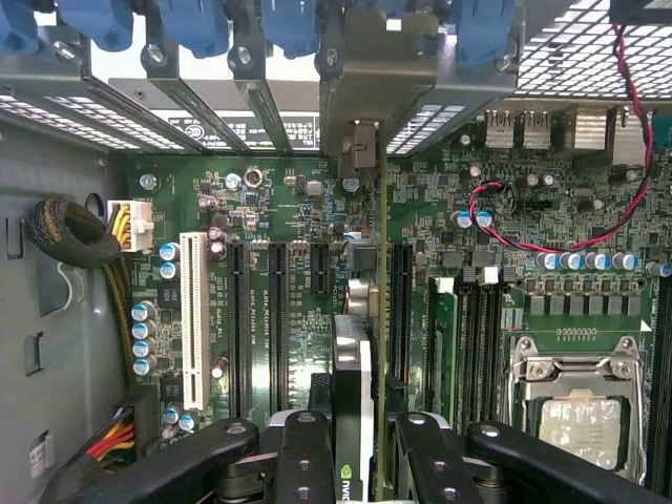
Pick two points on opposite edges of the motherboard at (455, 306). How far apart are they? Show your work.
Physical span ≈ 27.6 cm
Endpoints: (133, 292), (660, 316)
Span in the image = √((660 − 133)² + (316 − 292)²) = 528 px
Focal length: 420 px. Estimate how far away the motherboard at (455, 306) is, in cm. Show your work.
Distance from the camera = focal length × physical span ÷ span in the image = 420 × 27.6 ÷ 528 = 22.0 cm
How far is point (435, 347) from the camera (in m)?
0.210
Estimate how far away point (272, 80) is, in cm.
10.1
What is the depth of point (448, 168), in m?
0.208
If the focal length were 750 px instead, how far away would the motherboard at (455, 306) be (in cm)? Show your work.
Distance from the camera = focal length × physical span ÷ span in the image = 750 × 27.6 ÷ 528 = 39.2 cm
